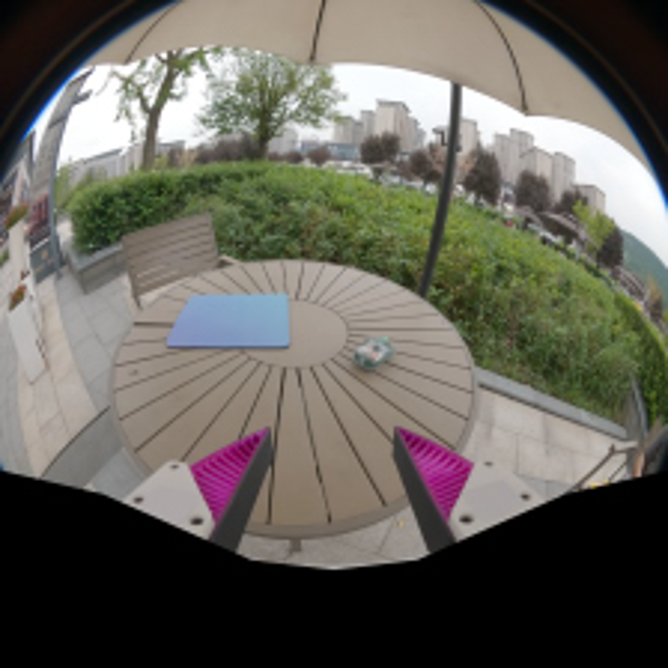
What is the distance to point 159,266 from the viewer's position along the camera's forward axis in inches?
37.77

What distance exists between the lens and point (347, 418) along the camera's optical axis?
0.380 meters

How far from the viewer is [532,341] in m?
1.604

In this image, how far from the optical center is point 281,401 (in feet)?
1.299

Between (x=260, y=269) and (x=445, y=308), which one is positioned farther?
(x=445, y=308)

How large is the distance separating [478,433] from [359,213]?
6.458 ft

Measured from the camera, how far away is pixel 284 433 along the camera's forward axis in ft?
1.135

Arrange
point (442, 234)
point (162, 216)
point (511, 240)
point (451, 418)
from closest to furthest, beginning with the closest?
point (451, 418)
point (442, 234)
point (511, 240)
point (162, 216)

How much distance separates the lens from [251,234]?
242.4 centimetres

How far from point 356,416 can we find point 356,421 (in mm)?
11

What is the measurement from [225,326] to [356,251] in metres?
1.644

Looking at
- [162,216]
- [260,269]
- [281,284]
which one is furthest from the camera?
[162,216]

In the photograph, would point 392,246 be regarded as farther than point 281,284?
Yes

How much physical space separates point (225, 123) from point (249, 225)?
4.175 metres

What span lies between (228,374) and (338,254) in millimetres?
1822

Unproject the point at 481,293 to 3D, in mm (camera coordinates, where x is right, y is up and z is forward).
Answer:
(1105, 295, 1725)

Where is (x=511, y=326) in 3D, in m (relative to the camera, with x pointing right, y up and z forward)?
(1.364, 0.050, 1.676)

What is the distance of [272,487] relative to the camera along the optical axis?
0.280 metres

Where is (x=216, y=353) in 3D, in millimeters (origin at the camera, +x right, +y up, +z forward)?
(-223, -38, 457)

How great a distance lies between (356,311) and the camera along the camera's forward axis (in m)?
0.636

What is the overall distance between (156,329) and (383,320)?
53.0cm

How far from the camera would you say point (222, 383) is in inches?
15.79

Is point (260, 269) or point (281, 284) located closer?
point (281, 284)
